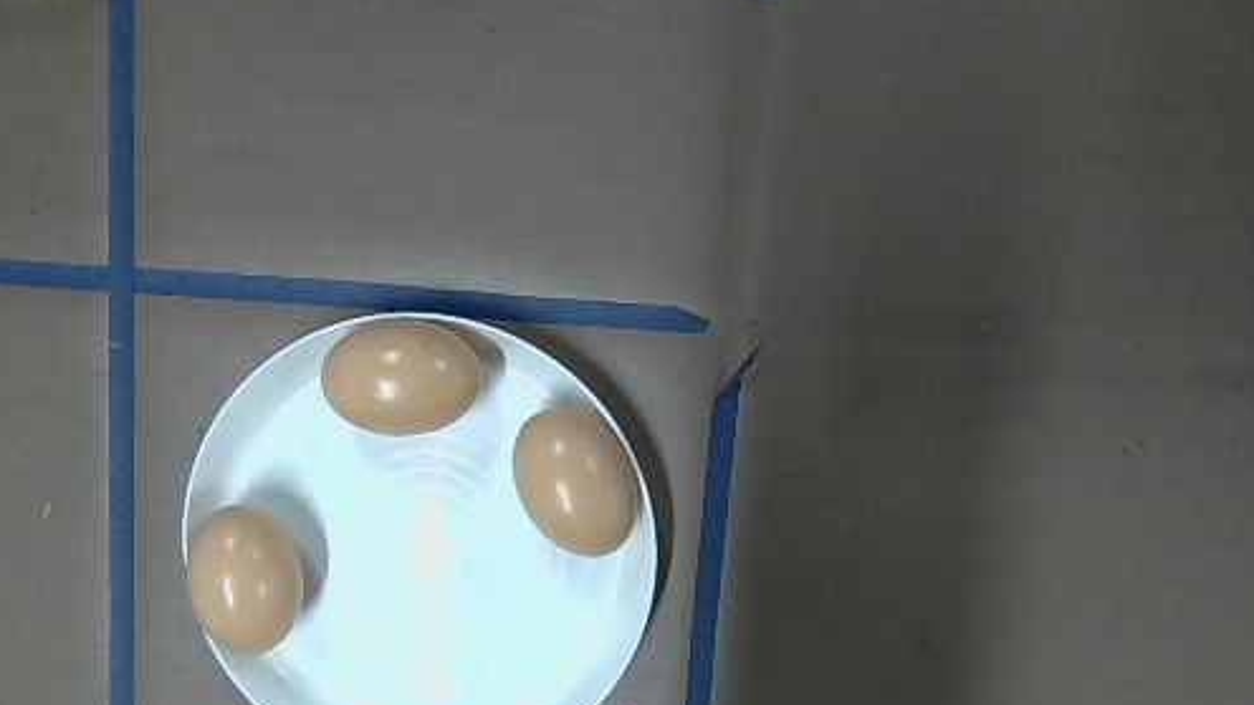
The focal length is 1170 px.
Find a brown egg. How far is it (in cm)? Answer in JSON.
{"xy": [246, 584], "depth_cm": 43.7}
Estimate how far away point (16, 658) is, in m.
0.485
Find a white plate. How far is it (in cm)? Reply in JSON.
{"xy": [453, 640], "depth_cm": 46.8}
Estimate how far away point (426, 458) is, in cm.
45.5
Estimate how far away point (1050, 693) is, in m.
0.460
